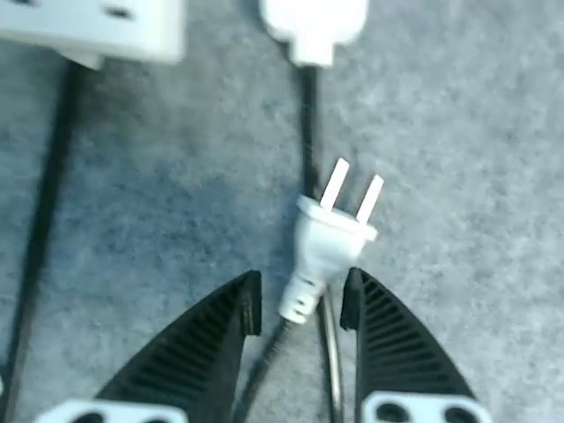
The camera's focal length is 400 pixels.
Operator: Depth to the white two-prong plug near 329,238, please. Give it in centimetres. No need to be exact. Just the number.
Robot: 13
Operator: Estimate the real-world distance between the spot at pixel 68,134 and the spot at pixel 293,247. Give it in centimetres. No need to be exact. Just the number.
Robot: 8
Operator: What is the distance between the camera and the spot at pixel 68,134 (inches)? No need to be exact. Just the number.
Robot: 5
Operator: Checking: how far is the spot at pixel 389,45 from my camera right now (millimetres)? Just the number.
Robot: 125
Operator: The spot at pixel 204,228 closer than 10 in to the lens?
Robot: Yes
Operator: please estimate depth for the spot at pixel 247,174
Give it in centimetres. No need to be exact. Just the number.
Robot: 13
